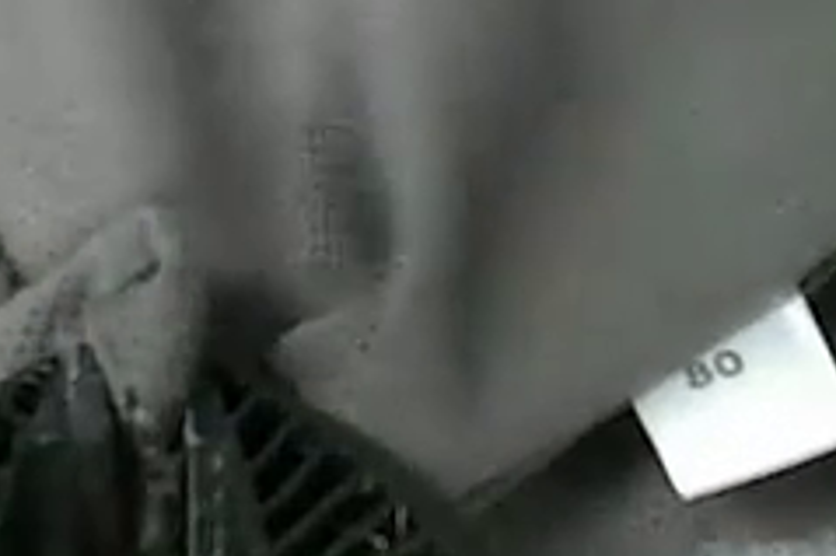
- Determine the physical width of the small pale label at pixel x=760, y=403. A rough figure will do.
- around 1cm
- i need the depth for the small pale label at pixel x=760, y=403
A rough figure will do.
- around 13cm
